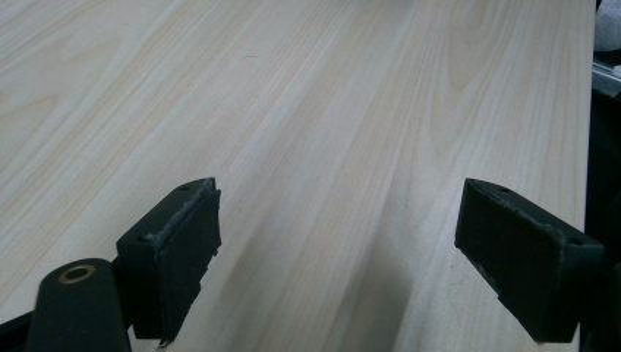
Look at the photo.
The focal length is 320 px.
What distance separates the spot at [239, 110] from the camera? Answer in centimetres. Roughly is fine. Roughly 15 centimetres
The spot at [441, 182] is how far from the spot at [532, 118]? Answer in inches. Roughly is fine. Roughly 3 inches
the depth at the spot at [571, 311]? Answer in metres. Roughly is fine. Roughly 0.06 metres
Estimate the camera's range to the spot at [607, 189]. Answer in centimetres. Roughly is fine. Roughly 21 centimetres
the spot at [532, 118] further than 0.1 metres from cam Yep
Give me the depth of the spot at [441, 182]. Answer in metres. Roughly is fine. Roughly 0.14 metres
